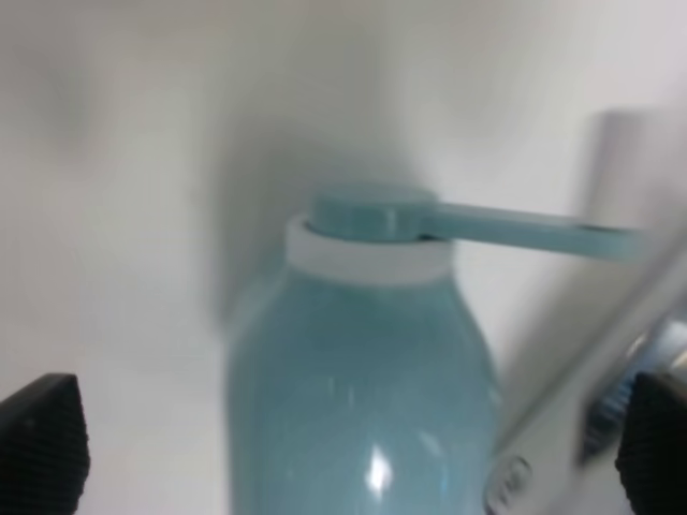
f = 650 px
Give the horizontal offset in the image from the fingertips to the blurred stapler at (612, 355). (Unit: inches)
3.1 in to the right.

What's the approach distance from the fingertips to the blurred stapler at (612, 355) (inches)?
2.7 in or so.

